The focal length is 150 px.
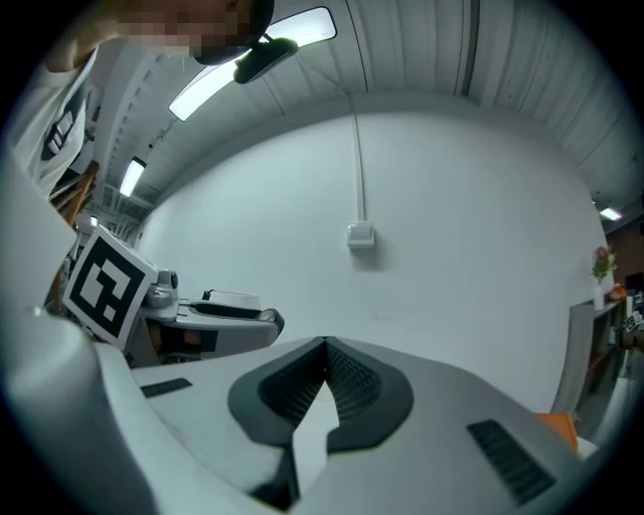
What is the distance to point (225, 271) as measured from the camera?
0.685 metres

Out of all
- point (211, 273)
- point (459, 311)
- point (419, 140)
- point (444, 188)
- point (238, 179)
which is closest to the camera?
point (459, 311)

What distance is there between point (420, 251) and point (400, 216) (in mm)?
142

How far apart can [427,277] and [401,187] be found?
1.154 feet

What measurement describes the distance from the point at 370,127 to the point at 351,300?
89.2 cm

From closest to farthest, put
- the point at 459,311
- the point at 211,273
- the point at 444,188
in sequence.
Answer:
the point at 459,311 → the point at 444,188 → the point at 211,273

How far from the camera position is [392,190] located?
529 mm

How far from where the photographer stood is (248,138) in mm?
1035

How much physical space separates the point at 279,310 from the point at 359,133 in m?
0.947

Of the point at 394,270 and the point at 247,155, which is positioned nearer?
the point at 394,270

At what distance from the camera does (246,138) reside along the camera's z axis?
3.448 ft

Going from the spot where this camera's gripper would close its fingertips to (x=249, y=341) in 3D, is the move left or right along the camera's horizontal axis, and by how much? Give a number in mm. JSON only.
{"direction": "left", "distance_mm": 62}

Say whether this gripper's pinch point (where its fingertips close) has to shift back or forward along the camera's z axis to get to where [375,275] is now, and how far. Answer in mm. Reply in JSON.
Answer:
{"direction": "forward", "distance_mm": 370}

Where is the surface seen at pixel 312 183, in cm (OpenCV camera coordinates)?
(-5.7, -35.6, 65.1)

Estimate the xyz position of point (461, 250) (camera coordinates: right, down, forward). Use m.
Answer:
(0.459, -0.033, 0.407)

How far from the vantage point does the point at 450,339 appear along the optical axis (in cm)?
35.7

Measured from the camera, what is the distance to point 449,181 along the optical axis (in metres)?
0.467

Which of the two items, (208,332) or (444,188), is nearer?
(208,332)

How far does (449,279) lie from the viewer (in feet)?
1.320

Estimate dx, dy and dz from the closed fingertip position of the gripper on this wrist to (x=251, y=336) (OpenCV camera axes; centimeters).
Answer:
(-6.0, 1.6, 1.5)

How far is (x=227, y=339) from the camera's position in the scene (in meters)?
0.106

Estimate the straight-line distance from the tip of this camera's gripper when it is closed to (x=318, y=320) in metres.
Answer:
0.415

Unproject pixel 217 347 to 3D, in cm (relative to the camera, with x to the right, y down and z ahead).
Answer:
(-8.8, 7.1, 9.9)

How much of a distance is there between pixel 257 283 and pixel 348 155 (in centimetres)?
72.1

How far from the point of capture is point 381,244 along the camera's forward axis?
494 mm

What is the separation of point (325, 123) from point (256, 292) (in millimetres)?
1060
